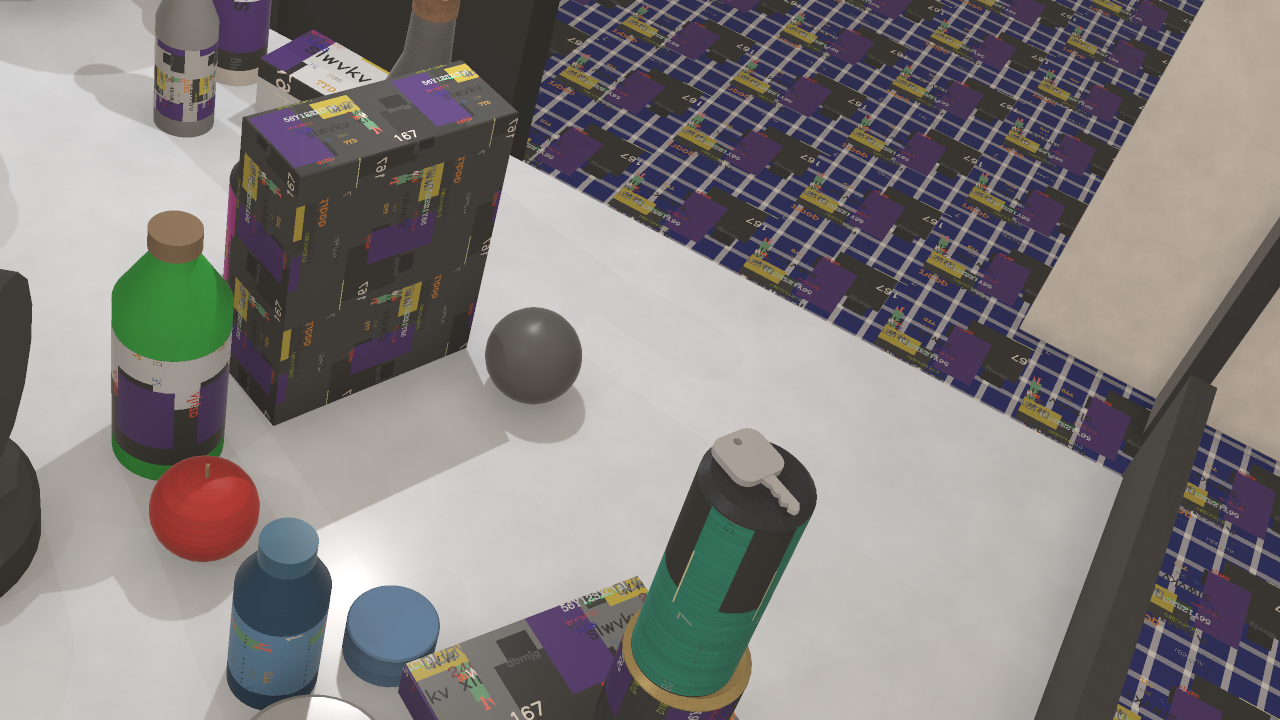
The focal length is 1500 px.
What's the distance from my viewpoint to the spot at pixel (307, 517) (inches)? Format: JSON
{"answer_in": 36}
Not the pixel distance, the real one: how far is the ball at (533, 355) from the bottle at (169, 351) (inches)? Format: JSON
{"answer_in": 10}
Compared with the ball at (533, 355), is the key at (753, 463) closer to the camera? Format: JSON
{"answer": true}
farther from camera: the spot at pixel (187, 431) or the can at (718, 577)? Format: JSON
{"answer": "spot at pixel (187, 431)"}
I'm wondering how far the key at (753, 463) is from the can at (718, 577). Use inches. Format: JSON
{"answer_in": 2}
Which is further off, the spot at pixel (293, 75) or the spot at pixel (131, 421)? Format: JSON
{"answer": "spot at pixel (293, 75)"}
